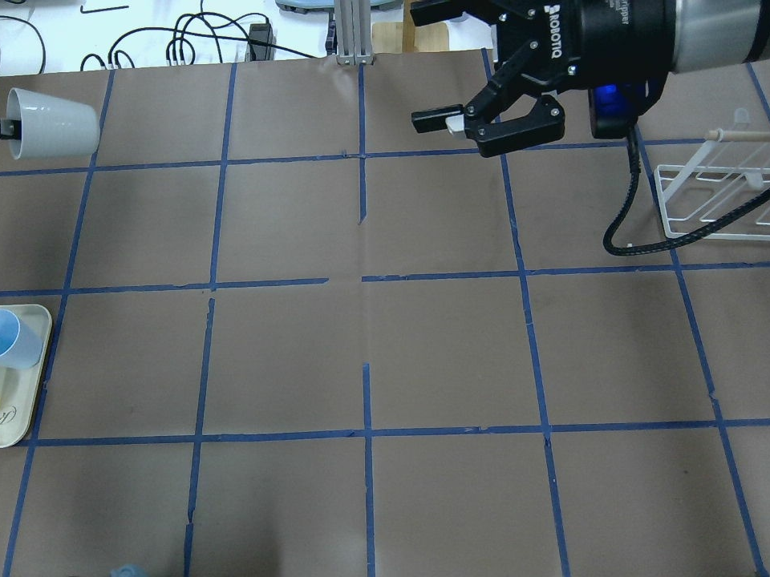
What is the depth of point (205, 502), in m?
0.762
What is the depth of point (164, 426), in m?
0.803
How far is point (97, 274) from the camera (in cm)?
91.3
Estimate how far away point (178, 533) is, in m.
0.744
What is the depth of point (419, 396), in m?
0.801
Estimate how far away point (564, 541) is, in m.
0.718
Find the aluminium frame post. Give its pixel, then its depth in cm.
(353, 17), 96.9 cm
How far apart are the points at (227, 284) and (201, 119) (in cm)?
34.8
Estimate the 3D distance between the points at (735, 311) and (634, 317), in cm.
15.0
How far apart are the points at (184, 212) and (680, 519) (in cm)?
85.9
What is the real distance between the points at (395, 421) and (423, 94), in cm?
60.4
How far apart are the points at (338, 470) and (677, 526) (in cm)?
44.1
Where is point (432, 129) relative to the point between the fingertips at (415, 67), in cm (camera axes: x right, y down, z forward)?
1.0, 5.3, -2.1
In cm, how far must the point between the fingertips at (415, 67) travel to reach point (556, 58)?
10.3
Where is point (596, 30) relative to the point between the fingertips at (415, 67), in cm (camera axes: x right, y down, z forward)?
10.6, 0.6, -7.4
